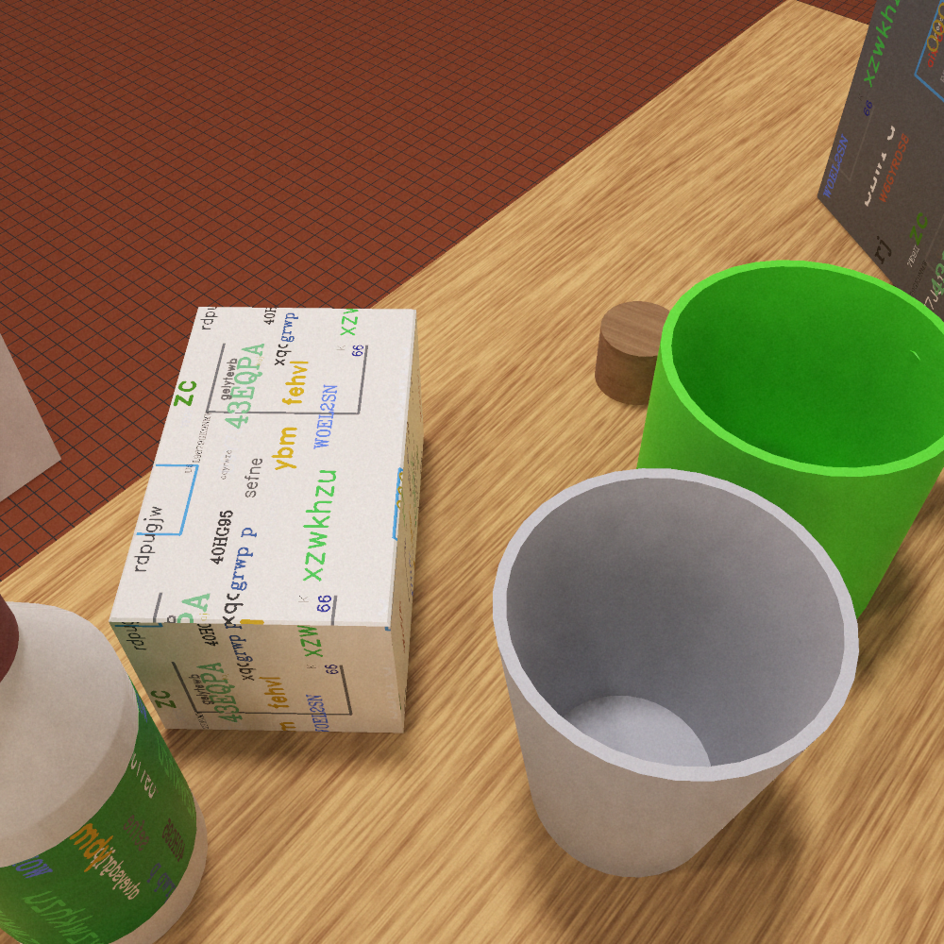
The spot at (825, 192) sits 18.5 in from the camera.
The cup near (665, 659) sits 11.6 in from the camera.
The box near (281, 525) sits 11.0 in from the camera.
